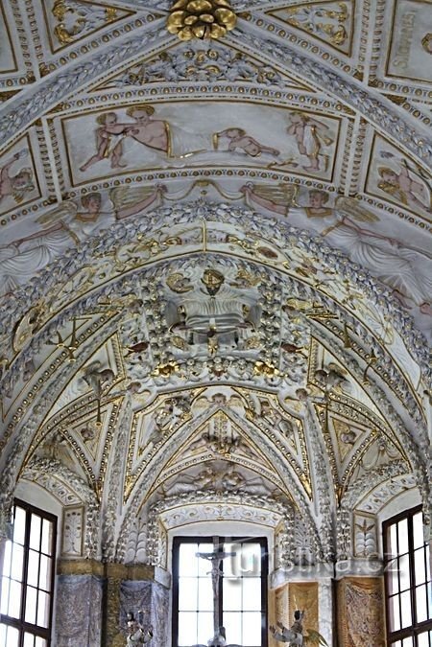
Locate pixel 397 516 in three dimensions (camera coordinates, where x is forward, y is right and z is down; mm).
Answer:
(19828, 2789, 2958)

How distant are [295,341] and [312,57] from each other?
5.95 meters

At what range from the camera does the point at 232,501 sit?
68.7 ft

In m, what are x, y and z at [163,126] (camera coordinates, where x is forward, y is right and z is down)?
(14.81, -0.60, -2.26)

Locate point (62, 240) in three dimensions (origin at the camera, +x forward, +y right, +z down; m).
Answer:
(15.73, -1.86, -1.02)

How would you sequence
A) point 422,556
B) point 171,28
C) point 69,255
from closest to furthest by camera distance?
point 171,28, point 69,255, point 422,556

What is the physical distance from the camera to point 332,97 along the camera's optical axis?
547 inches

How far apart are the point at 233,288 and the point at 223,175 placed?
256cm

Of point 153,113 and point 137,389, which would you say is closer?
point 153,113

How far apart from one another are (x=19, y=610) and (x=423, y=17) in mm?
10876

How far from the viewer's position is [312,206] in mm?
15727

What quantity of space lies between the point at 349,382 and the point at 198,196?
14.0ft

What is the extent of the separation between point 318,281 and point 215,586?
17.9ft

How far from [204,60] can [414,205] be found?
3.07 meters

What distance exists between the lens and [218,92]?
14.3 meters

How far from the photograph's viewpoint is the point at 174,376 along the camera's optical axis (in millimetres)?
19688

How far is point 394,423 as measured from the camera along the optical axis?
59.2 ft

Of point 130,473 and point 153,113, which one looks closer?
point 153,113

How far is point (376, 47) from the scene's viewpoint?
515 inches

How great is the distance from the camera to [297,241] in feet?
52.3

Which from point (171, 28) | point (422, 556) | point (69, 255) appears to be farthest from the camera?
point (422, 556)

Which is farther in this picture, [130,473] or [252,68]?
[130,473]

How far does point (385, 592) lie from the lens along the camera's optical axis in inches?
769
